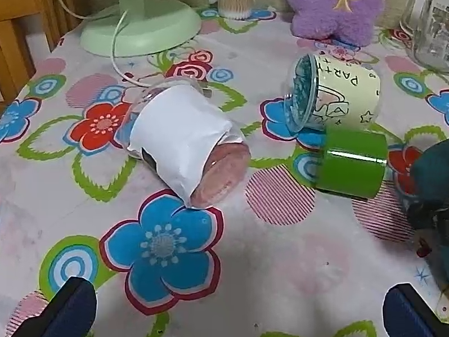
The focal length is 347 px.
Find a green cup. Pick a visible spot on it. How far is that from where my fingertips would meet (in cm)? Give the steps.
Where the fingertips would meet: at (236, 271), depth ≈ 13.1 cm
Green cup: at (352, 162), depth ≈ 23.6 cm
Forward = object depth − fingertip depth = 23.6 − 13.1 = 10.5 cm
Right of the fingertips ≈ 8.2 cm
Down from the fingertips ≈ -4.8 cm
Total distance = √(forward² + right² + down²) = √(10.5² + 8.2² + (-4.8)²) = 14.2 cm
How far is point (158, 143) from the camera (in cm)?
22.4
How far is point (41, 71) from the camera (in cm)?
38.1
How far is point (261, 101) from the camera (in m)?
0.346
